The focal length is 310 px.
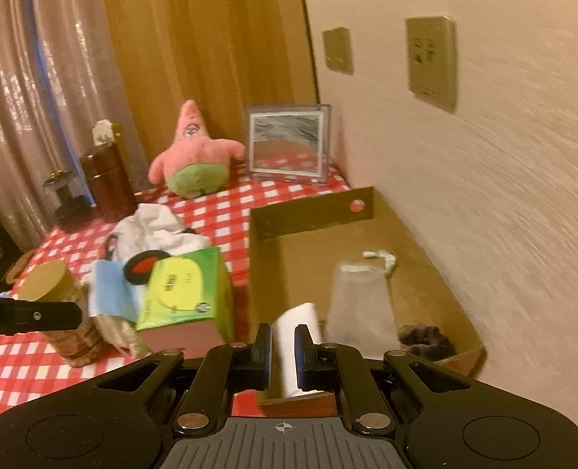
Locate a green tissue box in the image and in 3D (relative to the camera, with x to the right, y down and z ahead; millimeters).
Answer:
[185, 290], at (-118, 63, 335)

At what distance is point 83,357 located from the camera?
13.94 inches

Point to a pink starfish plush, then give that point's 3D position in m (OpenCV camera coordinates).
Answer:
(193, 158), at (-0.217, -0.177, 0.672)

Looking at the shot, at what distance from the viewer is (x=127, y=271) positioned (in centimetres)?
44.6

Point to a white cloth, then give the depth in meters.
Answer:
(160, 228), 0.519 meters

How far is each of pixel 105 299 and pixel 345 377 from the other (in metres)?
0.385

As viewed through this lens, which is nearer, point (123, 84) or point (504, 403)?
point (504, 403)

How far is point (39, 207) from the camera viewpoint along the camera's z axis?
63.22 inches

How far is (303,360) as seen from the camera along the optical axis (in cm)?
9.6

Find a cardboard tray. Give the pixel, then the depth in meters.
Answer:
[416,285], 0.379 meters

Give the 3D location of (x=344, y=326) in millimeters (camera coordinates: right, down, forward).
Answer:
(64, 104, 337)

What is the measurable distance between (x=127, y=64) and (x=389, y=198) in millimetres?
721

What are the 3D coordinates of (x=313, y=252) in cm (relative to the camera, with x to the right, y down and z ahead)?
(3.9, 2.7, 48.6)

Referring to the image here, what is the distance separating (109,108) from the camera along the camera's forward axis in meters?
1.398

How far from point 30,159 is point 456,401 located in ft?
7.281

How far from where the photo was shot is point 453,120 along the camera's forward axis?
0.798 feet

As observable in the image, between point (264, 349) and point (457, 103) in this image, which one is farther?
point (457, 103)

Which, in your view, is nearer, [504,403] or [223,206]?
[504,403]

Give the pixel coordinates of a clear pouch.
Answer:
(361, 302)

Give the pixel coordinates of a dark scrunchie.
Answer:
(425,338)

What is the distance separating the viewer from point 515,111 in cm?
16.0

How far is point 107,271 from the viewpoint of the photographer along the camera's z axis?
42.8 centimetres

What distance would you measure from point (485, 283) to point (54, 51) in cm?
205.8
